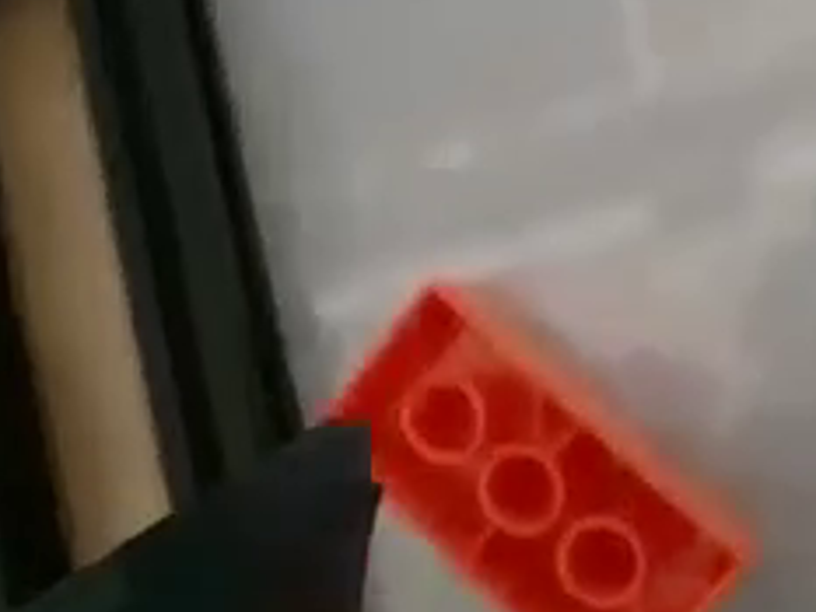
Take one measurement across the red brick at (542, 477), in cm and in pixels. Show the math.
Actual span ≈ 3.2 cm
Opposite edges: (458, 567), (602, 414)
Span in the image = sqrt((602 - 458)^2 + (567 - 414)^2) = 210 px
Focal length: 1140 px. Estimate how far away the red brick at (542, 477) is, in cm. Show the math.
Distance = focal length * actual span / span in the image = 1140 * 3.2 / 210 = 17.4 cm
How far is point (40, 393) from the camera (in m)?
0.218
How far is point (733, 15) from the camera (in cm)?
19.3
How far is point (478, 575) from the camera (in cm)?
17.2
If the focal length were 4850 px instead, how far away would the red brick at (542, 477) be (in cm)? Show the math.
Distance = focal length * actual span / span in the image = 4850 * 3.2 / 210 = 73.9 cm
